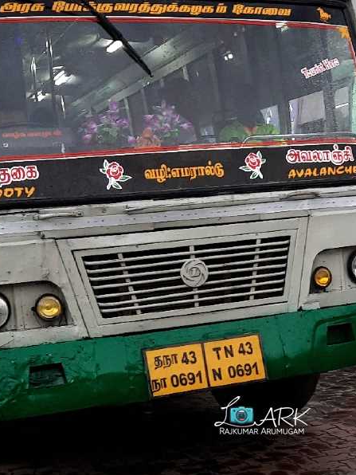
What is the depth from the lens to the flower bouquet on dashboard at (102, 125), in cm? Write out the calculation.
Opposite edges: (77, 130), (132, 130)
True size across the view ≈ 26.9 cm
Size in pixels = 132 - 77 = 55 px
Focal length ≈ 960 px
Distance from the camera = focal length × true size / size in pixels = 960 × 26.9 / 55 = 469.5 cm
